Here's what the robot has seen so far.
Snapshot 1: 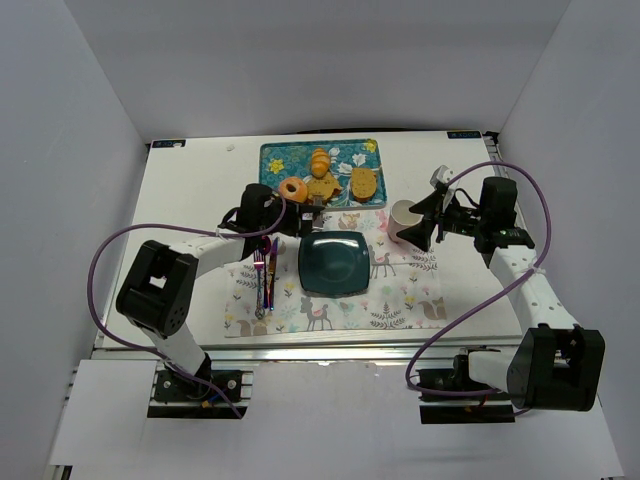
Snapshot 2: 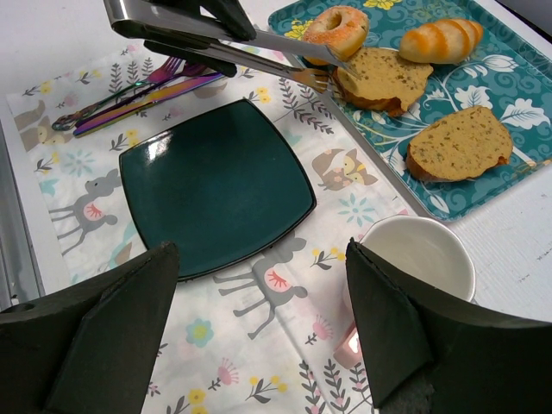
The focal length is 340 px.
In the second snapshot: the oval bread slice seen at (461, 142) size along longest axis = 116 mm.
